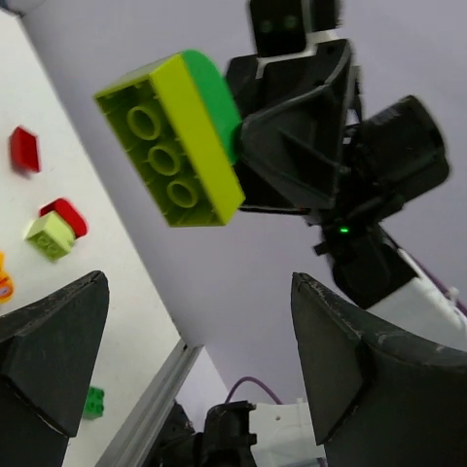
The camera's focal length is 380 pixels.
In standard pixel coordinates, does the lime brick at (155, 111) have a smaller x-coordinate than the small green brick at (51, 235)?
=> No.
If someone pokes the right side of the lime brick at (155, 111) from the camera's perspective, does it slide farther or closer with respect to the small green brick at (51, 235)?
=> Closer.
A helper must lay a rope straight from the camera to one object. Which requires the longest rope, the lime brick at (155, 111) or the small green brick at (51, 235)?
=> The small green brick.
